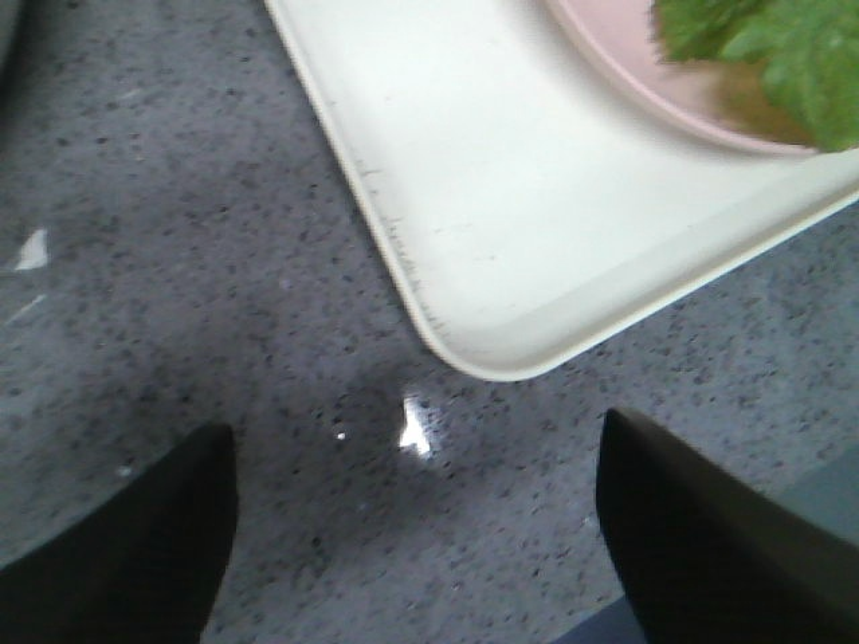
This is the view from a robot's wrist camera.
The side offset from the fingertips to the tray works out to 1.7 inches right.
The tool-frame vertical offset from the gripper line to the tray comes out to 0.6 inches up.
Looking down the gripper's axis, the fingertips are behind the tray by 4.7 inches.
